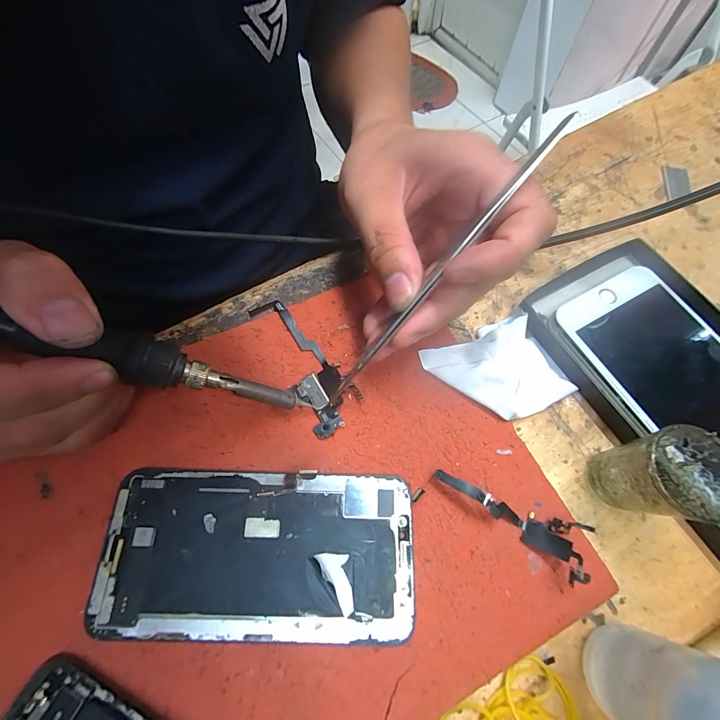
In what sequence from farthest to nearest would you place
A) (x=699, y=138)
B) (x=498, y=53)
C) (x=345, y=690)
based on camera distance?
(x=498, y=53), (x=699, y=138), (x=345, y=690)

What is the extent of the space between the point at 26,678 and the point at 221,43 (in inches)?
12.52

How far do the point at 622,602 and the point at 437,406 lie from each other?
4.69 inches

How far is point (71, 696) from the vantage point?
0.450 ft

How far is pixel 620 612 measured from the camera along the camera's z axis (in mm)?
157

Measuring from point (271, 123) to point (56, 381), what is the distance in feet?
0.807

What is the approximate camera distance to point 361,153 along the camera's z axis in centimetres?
17.7

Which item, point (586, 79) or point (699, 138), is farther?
point (586, 79)

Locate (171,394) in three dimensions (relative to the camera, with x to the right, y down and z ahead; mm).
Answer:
(-103, 19, 190)

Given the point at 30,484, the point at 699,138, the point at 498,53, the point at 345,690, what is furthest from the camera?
the point at 498,53

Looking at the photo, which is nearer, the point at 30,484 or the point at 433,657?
the point at 433,657

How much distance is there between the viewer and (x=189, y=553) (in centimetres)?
15.9

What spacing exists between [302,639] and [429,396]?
126mm

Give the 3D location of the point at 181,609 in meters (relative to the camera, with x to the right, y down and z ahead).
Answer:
(-0.077, 0.108, 0.151)

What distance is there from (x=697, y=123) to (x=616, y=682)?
399 millimetres

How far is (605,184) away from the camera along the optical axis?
264 millimetres

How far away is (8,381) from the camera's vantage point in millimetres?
113

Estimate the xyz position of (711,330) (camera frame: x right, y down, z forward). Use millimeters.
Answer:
(199, -17, 198)

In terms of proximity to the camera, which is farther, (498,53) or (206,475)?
(498,53)

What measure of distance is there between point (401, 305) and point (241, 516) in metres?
0.124

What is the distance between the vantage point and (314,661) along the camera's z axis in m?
0.147

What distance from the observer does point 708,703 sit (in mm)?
100

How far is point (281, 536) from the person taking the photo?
162mm
